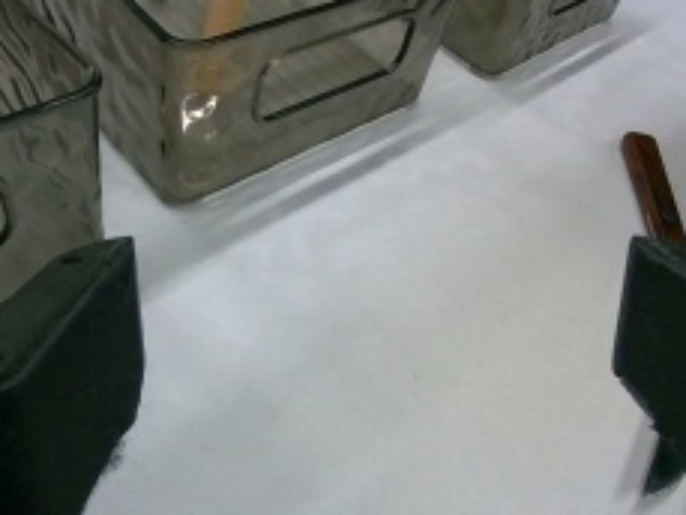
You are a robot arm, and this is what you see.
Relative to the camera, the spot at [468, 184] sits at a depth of 30.1 centimeters.
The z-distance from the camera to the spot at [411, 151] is 30.7 centimeters.
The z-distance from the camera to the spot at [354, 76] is 32.7 centimeters.
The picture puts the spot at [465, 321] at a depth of 25.0 centimeters.
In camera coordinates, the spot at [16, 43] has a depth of 20.6 centimeters.
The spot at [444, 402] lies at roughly 22.7 centimeters from the camera.
